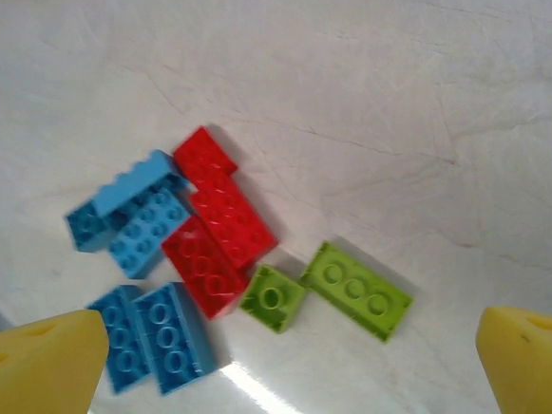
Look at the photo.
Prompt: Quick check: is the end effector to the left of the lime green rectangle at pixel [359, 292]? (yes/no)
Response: yes

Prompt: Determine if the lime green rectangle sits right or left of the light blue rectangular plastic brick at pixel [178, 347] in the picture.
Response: right

